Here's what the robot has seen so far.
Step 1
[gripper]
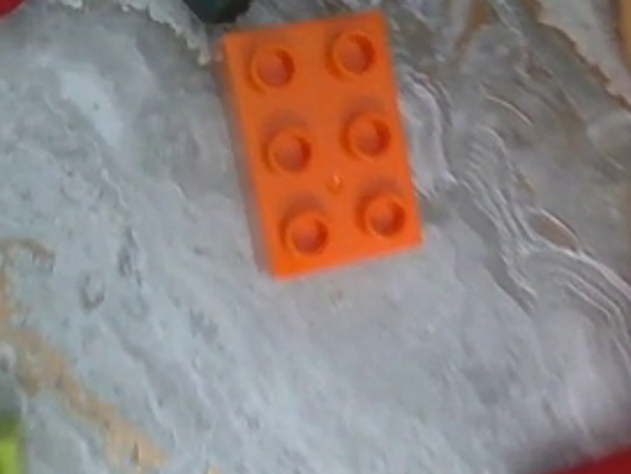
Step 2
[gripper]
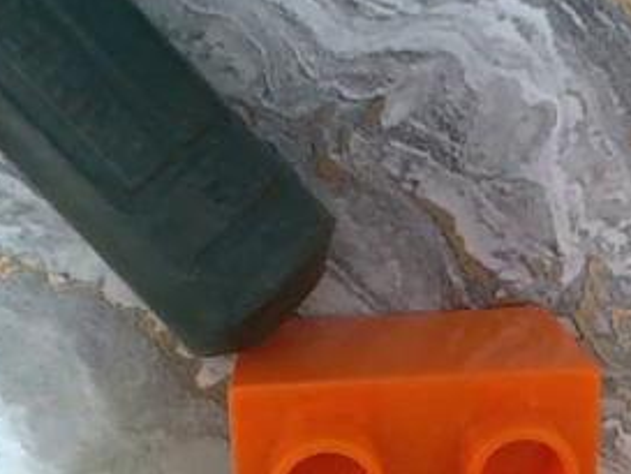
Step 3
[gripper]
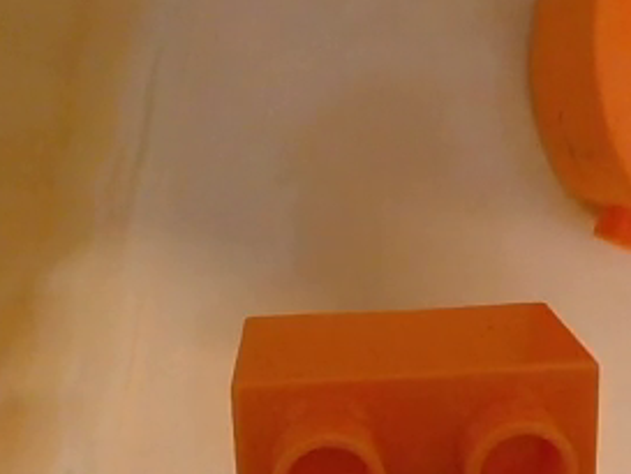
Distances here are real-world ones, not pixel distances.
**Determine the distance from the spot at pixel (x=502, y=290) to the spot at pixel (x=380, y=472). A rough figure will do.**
I get 0.07 metres.

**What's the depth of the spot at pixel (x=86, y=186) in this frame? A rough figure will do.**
About 0.13 metres from the camera.

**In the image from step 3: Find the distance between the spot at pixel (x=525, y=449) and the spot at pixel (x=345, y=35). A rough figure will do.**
Close to 0.08 metres.

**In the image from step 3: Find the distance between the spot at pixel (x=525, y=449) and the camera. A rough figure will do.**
The depth is 0.08 metres.

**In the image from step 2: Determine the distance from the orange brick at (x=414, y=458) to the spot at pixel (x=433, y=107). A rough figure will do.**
Somewhere around 0.03 metres.

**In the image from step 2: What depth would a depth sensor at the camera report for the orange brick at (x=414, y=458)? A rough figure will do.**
0.08 metres or so.

